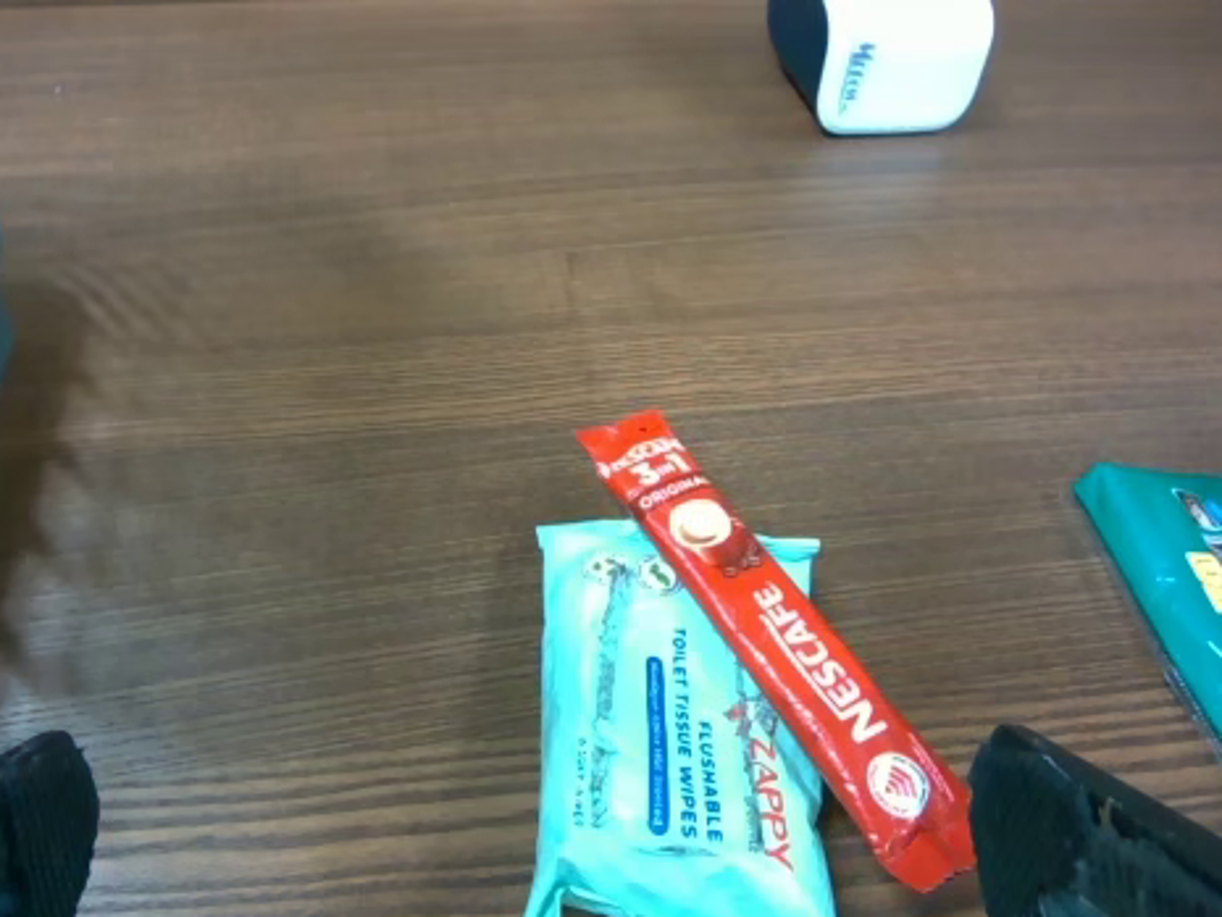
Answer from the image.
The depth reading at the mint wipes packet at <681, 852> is 7.4 in.
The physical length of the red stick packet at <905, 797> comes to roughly 6.0 in.
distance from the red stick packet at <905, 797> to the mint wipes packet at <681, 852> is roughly 2.2 in
